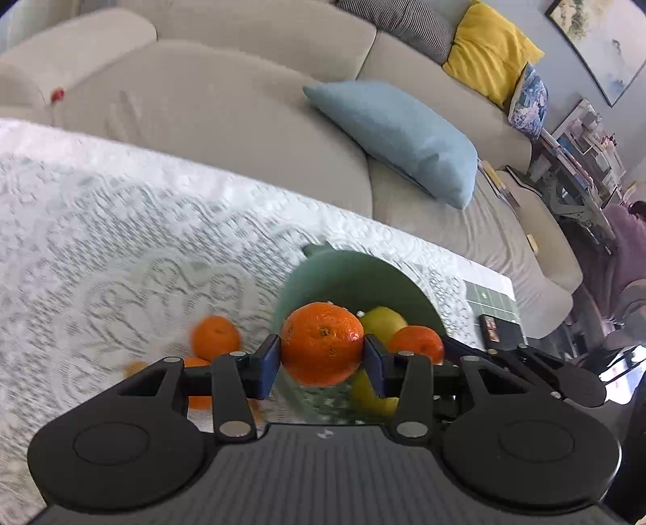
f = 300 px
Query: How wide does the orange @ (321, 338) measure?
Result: roughly 0.04 m
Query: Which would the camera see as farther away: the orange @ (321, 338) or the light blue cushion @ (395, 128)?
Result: the light blue cushion
